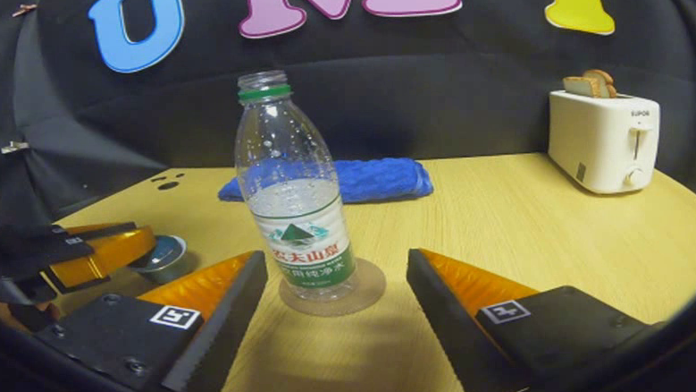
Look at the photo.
For a two-finger grasp, how wide is the bottle at pixel (295, 199), in m? Just the number.
Answer: 0.066
